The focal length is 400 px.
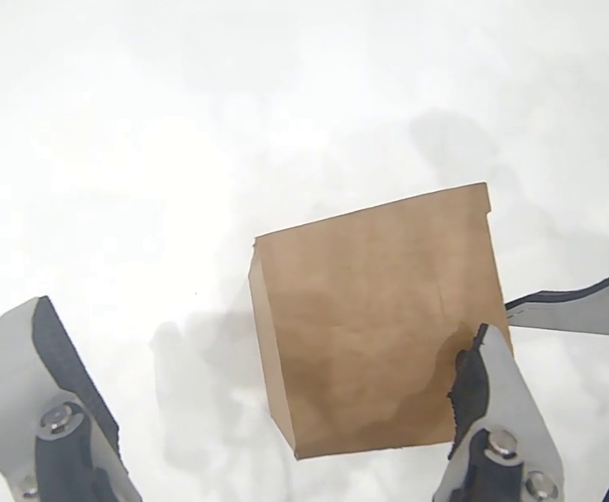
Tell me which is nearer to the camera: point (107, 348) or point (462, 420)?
point (462, 420)

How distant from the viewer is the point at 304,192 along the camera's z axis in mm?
239

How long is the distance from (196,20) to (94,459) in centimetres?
25.5

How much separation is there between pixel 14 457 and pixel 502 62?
336 mm

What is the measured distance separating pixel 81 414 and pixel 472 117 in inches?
10.93

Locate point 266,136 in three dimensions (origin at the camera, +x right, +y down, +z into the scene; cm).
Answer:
(-2.3, -6.6, 24.2)

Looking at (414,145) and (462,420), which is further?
(414,145)

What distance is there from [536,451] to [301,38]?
0.255m

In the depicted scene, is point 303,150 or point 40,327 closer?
point 40,327

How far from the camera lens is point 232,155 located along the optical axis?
0.236m

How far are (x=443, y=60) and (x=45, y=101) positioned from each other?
0.801ft

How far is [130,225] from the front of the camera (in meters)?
0.215

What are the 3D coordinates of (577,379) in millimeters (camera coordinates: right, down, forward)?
(173, 80, 246)

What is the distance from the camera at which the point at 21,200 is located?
0.207 meters

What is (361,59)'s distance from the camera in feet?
0.874

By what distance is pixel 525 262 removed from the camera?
0.257 m

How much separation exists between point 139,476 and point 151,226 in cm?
13.4

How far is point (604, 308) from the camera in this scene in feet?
0.388

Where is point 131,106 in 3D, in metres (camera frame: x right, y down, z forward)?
(-0.099, -0.082, 0.231)

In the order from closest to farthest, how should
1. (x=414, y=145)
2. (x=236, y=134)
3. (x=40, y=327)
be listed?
(x=40, y=327) → (x=236, y=134) → (x=414, y=145)

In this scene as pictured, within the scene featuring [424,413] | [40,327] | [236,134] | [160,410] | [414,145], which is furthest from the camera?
[414,145]

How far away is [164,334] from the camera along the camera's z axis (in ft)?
0.671

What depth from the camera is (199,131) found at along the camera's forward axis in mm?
235
